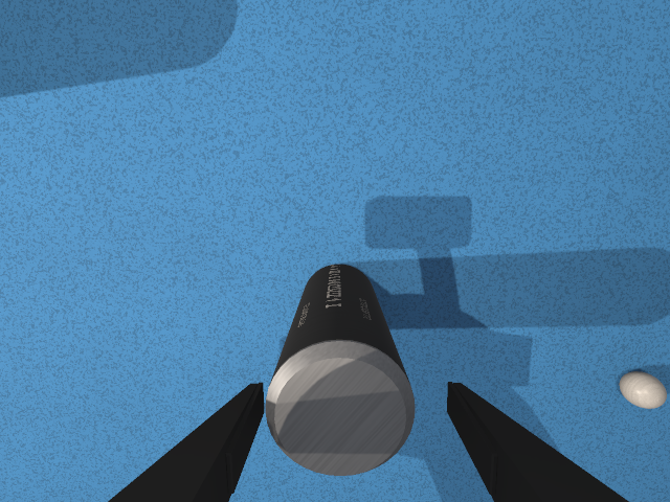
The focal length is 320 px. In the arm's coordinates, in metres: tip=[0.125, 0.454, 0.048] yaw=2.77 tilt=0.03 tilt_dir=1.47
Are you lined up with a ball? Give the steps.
Ball: pixel (643, 389)
Going straight down, the gripper lands at: (347, 305)
Offset right in the picture ≈ 0.212 m
Offset up in the picture ≈ -0.059 m
Picture right, in the arm's axes = (cos(yaw), sin(yaw)) = (cos(2.77), sin(2.77)) = (-0.932, 0.363)
Picture up, in the arm's axes = (-sin(yaw), cos(yaw)) = (-0.363, -0.932)
Move = offset right × picture right + offset up × picture up = 0.212 × (-0.932, 0.363) + (-0.059) × (-0.363, -0.932) = (-0.176, 0.132) m
Goal = tip + move = (0.125, 0.454) + (-0.176, 0.132) = (-0.051, 0.586) m
Distance to move = √((-0.176)² + 0.132²) = 0.220 m
Lined up (within 0.02 m)? 0.220 ≥ 0.02, so no
